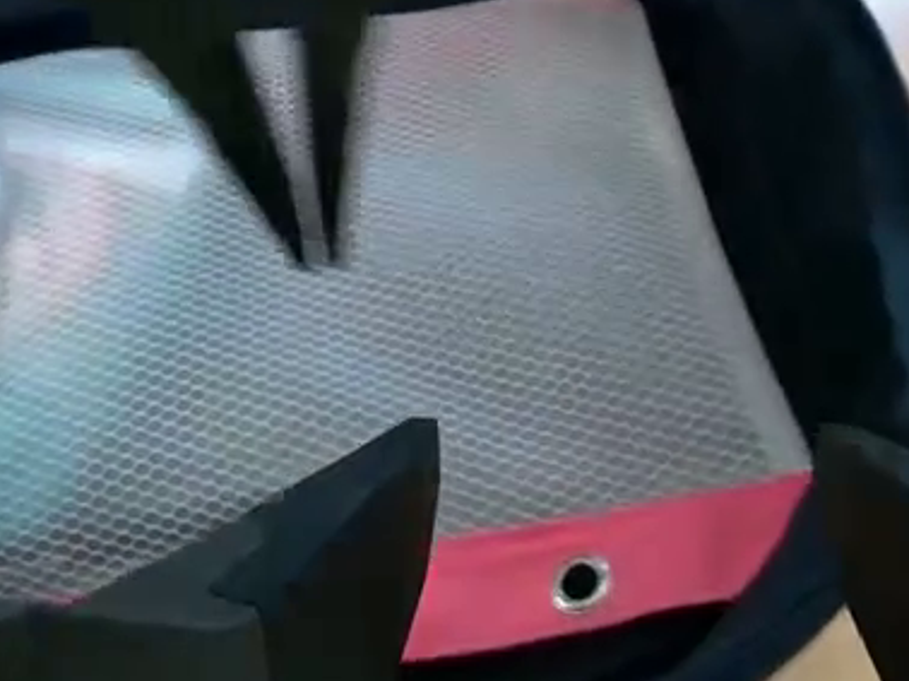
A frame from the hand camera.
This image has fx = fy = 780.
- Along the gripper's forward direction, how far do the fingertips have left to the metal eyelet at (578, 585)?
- roughly 2.1 in
